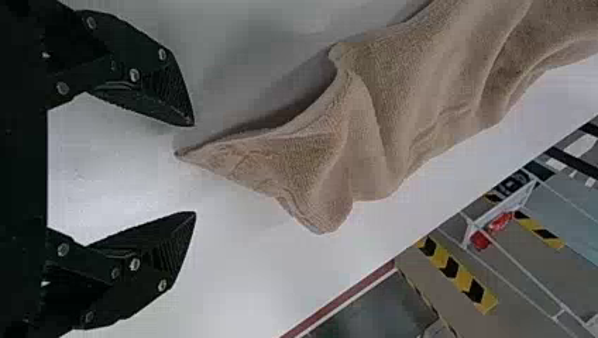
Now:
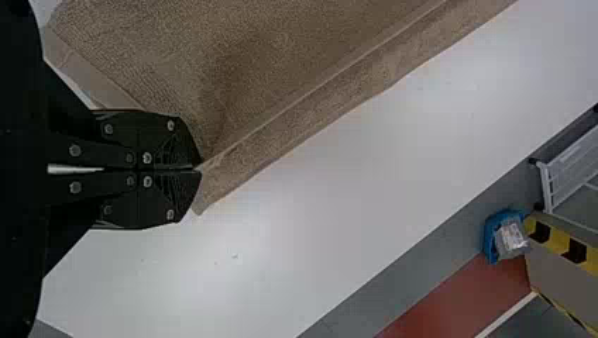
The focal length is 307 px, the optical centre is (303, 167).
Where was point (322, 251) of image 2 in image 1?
out of view
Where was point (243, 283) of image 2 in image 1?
out of view
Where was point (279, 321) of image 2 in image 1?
out of view
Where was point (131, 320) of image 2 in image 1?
out of view
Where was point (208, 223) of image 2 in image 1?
out of view
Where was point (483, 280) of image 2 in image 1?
hidden
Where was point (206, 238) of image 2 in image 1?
out of view
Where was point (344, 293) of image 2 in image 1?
out of view
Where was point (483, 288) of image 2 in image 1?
hidden
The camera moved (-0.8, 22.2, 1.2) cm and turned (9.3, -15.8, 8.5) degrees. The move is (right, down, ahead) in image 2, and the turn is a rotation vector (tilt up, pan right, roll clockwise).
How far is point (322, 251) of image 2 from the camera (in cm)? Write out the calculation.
In image 1: out of view, so can't triangulate
Estimated depth ≈ 35.2 cm
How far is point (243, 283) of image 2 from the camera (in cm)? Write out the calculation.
In image 1: out of view, so can't triangulate
Estimated depth ≈ 33.0 cm
